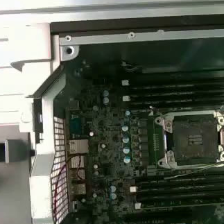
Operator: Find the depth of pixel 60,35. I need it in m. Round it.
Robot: around 0.22 m
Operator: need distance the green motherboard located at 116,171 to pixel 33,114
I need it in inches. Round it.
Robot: around 6 in
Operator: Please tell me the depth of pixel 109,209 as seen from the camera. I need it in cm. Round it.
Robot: around 35 cm
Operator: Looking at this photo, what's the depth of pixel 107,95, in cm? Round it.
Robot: around 36 cm
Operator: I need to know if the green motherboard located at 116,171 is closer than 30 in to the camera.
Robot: yes
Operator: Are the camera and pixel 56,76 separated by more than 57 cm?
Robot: no
